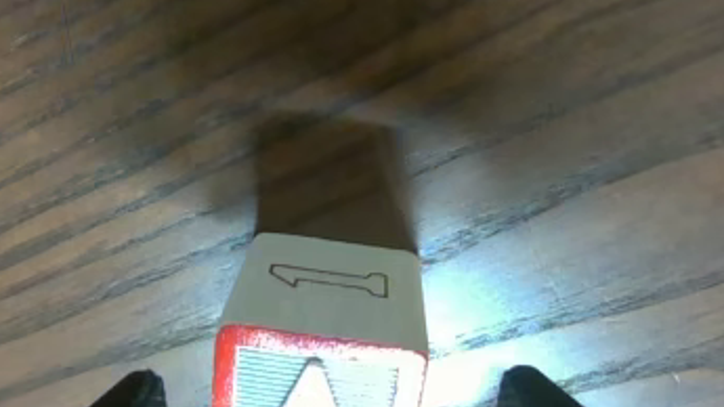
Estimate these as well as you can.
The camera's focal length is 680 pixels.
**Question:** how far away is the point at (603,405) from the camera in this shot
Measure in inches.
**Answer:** 5.2 inches

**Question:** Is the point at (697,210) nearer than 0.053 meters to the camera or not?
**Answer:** no

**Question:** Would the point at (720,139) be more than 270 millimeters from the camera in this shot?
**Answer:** no

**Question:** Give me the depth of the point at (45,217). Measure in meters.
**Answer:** 0.120 meters

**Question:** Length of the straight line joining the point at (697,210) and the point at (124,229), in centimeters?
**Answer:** 9.9 centimeters

